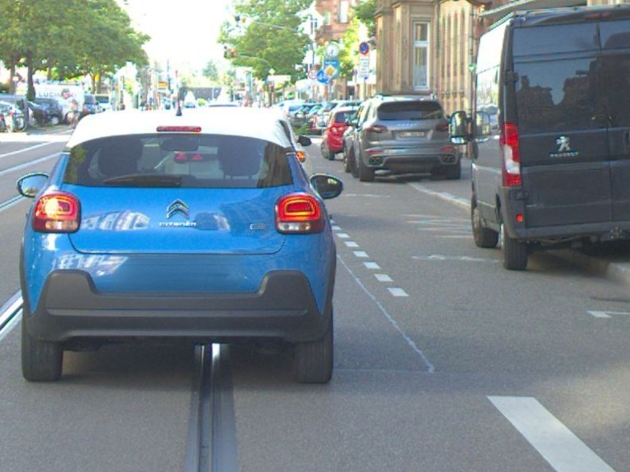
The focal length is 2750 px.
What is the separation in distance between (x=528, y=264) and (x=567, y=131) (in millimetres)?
1695

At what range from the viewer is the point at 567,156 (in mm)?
26094

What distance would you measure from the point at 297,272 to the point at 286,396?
74cm

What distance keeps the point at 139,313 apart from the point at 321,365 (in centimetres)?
119

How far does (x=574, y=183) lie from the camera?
26034 mm

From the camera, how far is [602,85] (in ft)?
85.7

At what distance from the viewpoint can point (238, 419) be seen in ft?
45.4

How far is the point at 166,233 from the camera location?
1406cm

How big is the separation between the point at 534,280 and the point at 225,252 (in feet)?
36.6

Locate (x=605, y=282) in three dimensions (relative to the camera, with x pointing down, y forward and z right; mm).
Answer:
(418, 25145, 2643)

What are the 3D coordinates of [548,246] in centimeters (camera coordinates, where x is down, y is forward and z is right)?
(10, 2675, 226)

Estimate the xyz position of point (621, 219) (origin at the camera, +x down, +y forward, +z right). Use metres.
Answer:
(-0.15, 26.10, 2.90)

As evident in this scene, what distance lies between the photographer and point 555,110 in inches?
1027

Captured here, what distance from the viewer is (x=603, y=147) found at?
2607 centimetres

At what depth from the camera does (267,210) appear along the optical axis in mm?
14165

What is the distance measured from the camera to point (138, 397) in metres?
14.3
